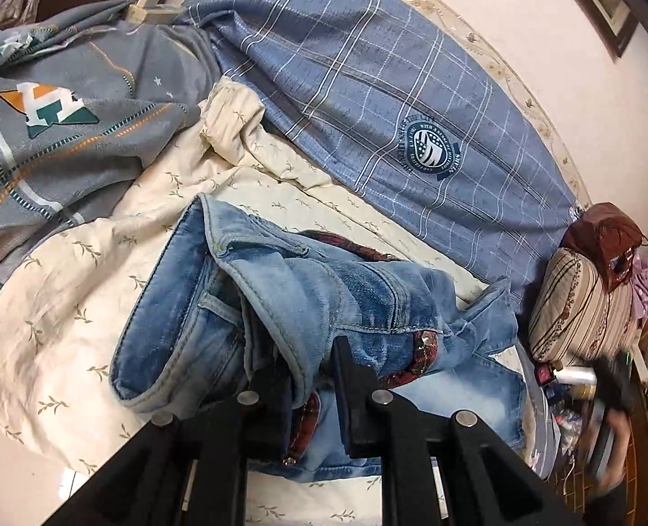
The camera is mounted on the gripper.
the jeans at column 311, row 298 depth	4.3 in
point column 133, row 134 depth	7.4 in
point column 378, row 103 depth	18.5 in
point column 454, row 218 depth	22.3 in
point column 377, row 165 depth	20.0 in
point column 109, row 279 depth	6.8 in
